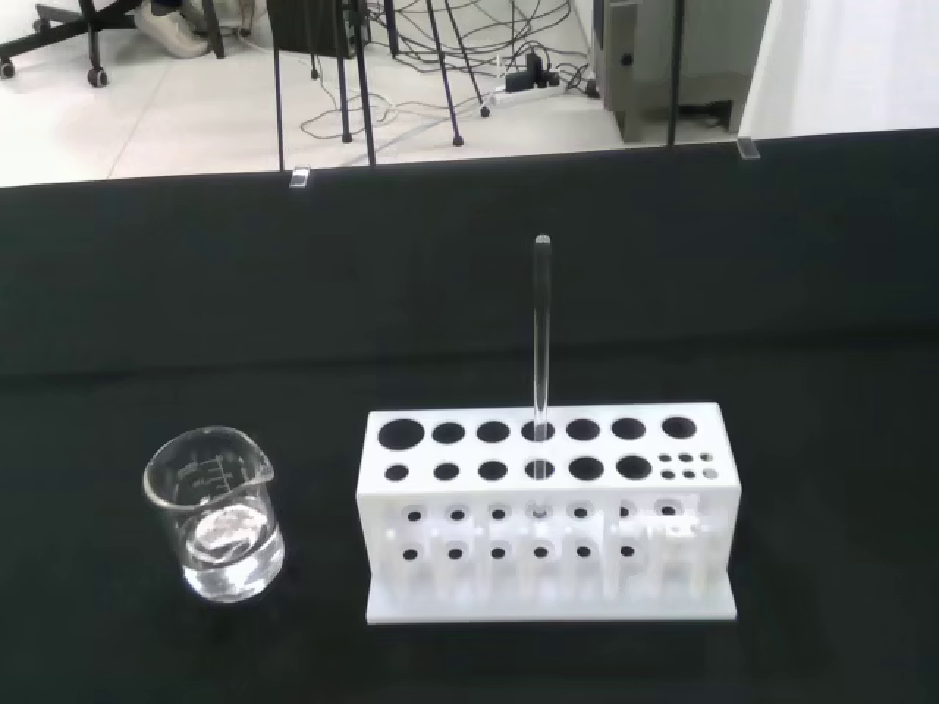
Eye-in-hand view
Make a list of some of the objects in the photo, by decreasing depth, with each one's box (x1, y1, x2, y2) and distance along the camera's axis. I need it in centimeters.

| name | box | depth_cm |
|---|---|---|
| gray metal cabinet | [591, 0, 770, 141] | 239.2 |
| glass beaker | [142, 427, 285, 603] | 59.7 |
| white test tube rack | [357, 403, 741, 623] | 54.2 |

